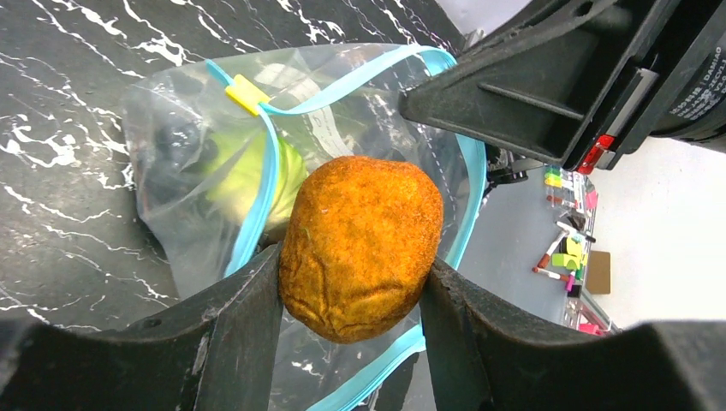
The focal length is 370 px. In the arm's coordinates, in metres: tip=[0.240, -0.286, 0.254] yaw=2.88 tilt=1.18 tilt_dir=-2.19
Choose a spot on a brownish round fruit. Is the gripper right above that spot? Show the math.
Brownish round fruit: pixel (366, 218)
Where the gripper would land: (183, 263)
Gap right in the picture ≈ -0.023 m, after correcting for the viewing angle (in raw pixels, the point is right of the landing spot)
Gap up in the picture ≈ 0.009 m
Picture right, in the arm's axes = (cos(yaw), sin(yaw)) = (cos(2.88), sin(2.88)) = (-0.966, 0.259)
Picture up, in the arm's axes = (-sin(yaw), cos(yaw)) = (-0.259, -0.966)
Move = gap right × picture right + gap up × picture up = -0.023 × (-0.966, 0.259) + 0.009 × (-0.259, -0.966) = (0.020, -0.015) m
New position = tip + move = (0.240, -0.286) + (0.020, -0.015) = (0.260, -0.301) m
Distance to move = √(0.020² + (-0.015)²) = 0.025 m
Lined up (within 0.02 m)? 0.025 ≥ 0.02, so no
